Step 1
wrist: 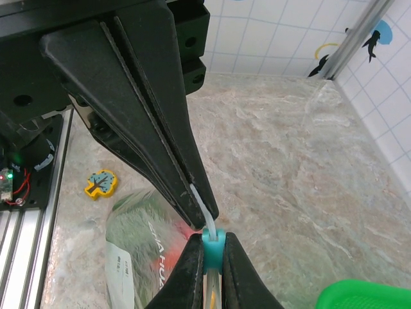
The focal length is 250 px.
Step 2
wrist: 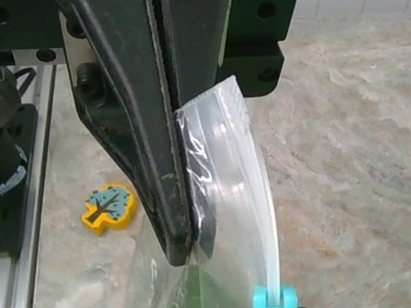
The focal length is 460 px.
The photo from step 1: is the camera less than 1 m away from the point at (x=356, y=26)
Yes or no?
Yes

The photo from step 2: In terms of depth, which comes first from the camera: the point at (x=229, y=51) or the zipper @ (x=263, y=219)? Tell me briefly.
the zipper @ (x=263, y=219)

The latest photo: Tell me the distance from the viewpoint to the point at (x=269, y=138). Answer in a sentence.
It's roughly 0.547 m from the lens.

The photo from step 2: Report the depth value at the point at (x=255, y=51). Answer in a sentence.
I'd estimate 0.159 m.

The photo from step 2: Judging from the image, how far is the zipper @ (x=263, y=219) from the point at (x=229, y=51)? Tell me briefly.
About 0.081 m, straight-line.

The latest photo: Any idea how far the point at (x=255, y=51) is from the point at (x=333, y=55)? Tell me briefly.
Around 0.530 m, point to point.

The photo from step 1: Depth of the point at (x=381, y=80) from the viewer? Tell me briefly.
Estimated at 0.648 m.

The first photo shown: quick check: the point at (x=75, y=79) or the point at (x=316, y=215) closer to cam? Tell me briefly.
Looks like the point at (x=75, y=79).

